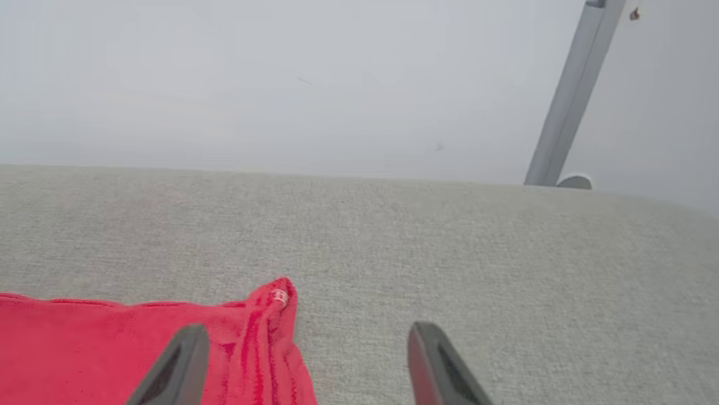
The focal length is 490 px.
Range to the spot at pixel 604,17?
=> 0.541 m
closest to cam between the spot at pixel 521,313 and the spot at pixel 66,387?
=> the spot at pixel 66,387
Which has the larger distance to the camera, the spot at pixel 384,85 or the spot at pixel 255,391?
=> the spot at pixel 384,85
